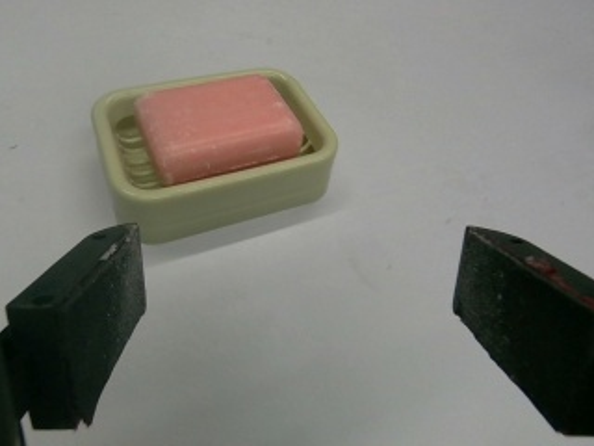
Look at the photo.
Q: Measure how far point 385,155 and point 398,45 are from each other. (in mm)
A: Approximately 145 millimetres.
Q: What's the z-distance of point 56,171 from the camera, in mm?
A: Approximately 214 millimetres.
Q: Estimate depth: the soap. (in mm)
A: Approximately 195 millimetres.
